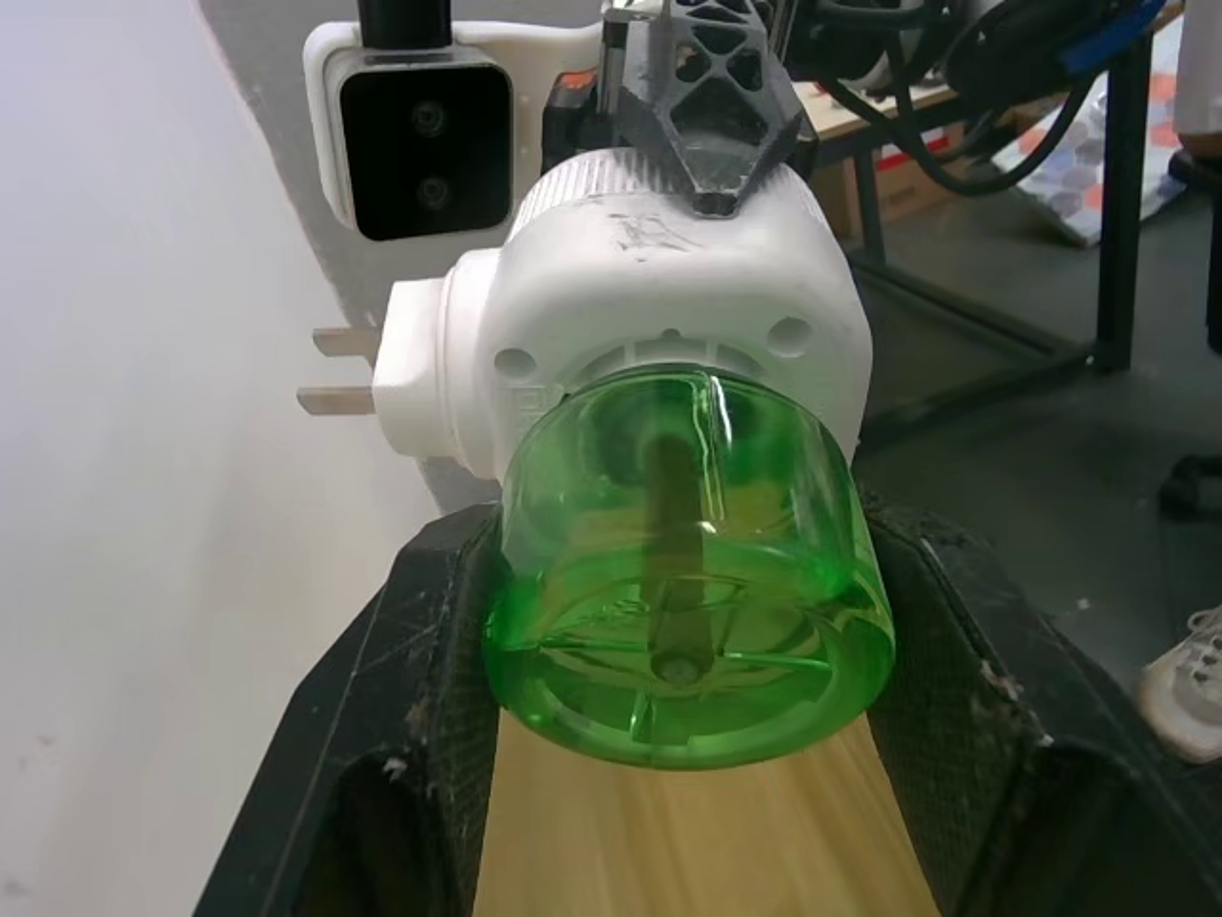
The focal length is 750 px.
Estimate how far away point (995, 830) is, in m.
0.062
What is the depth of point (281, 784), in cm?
5.8
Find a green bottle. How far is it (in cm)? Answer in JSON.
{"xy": [690, 619], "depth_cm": 7.3}
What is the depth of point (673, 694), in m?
0.079
